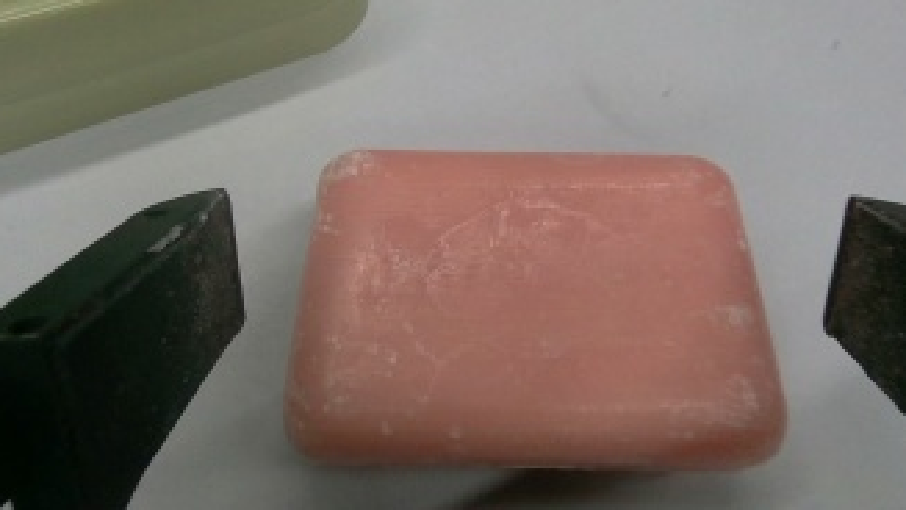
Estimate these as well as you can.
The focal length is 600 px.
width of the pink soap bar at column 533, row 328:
5.0 centimeters.
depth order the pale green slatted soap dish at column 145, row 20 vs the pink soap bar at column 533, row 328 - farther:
The pale green slatted soap dish.
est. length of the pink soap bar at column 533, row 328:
7.3 centimeters.
